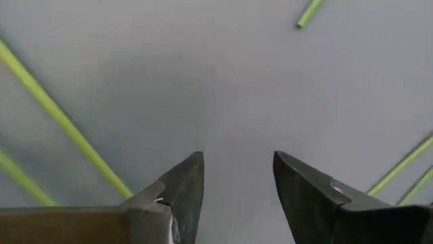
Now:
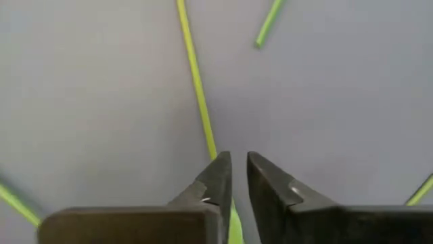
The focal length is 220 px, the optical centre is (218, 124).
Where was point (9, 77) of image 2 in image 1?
out of view
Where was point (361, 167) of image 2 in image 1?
[344, 160]
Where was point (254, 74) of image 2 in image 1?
[288, 56]
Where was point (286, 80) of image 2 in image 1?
[313, 69]
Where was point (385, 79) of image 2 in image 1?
[383, 87]
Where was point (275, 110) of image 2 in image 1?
[296, 96]
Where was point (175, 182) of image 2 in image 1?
[190, 152]
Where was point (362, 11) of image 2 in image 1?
[387, 20]
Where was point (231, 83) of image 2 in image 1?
[267, 59]
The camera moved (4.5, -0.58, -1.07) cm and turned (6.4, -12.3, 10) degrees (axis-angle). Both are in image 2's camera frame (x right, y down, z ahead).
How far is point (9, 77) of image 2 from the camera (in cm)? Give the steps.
In image 1: out of view, so can't triangulate
Depth by eye ≈ 11.5 cm
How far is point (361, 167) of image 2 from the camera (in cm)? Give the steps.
In image 1: (344, 160)
Lens distortion: small
Corrected for the turn = (344, 160) rotated by (-6.4, 12.3, -10) degrees = (429, 163)
Shift in x = 429 - 361 = 68 px
Pixels from centre = 429 - 218 = 211 px
Depth = (focal length * move right - pixels from centre * move ahead) / shift = (220 * 4.5 - 211 * (-1.07)) / 68 = (990 - (-225.77)) / 68 = 1215.77 / 68 = 17.9 cm
